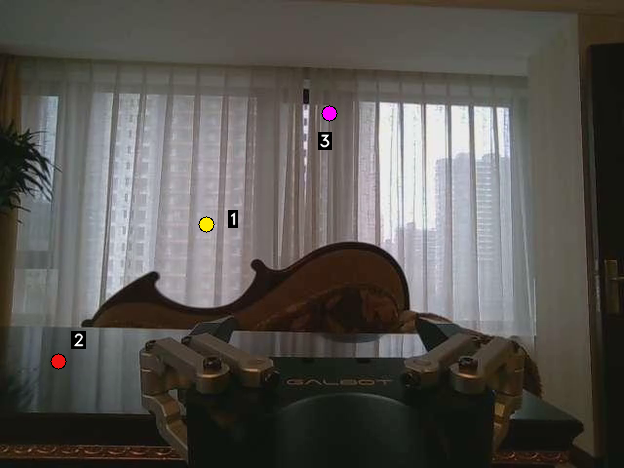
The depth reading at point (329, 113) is 9 feet.
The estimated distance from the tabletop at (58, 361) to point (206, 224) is 7 feet.
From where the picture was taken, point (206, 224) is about 9 feet away.
